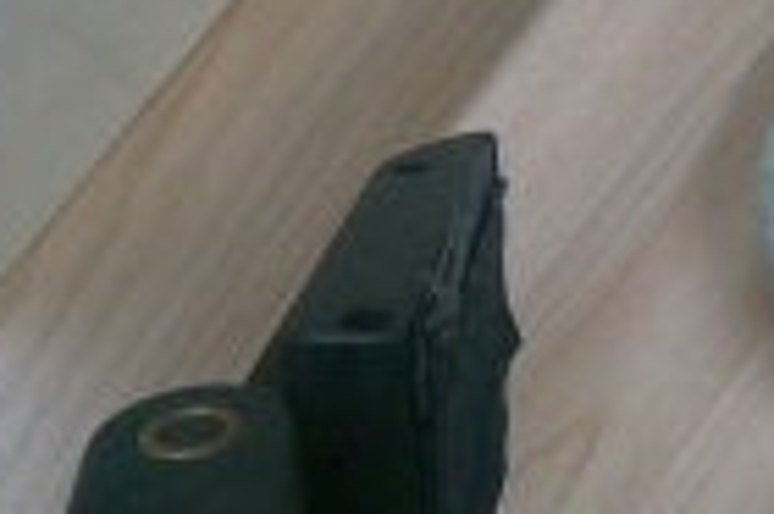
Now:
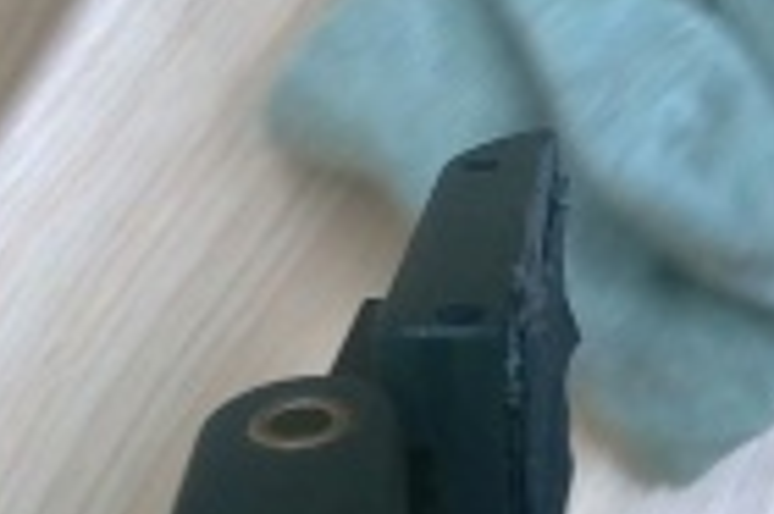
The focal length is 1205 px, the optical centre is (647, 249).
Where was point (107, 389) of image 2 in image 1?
[668, 93]
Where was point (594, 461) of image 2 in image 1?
out of view
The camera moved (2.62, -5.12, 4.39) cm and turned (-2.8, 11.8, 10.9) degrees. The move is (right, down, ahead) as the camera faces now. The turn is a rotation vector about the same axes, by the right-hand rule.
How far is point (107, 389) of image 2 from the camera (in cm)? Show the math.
Same point in image 1: (668, 93)
Lens distortion: small
Corrected for the turn = (668, 93) rotated by (2.8, -11.8, -10.9) degrees = (381, 52)
Disparity in y = 52 − 389 = -337 px
Pixels from centre = 52 − 249 = -197 px
Depth = (focal length × move down − pixels from centre × move ahead) ÷ disparity = (1205 × (-5.12) − (-197) × 4.39) ÷ (-337) = (-6169.6 − (-864.83)) ÷ (-337) = -5304.77 ÷ (-337) = 15.7 cm
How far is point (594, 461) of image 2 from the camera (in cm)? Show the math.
Same point in image 1: out of view, so can't triangulate
Depth by eye ≈ 17.2 cm
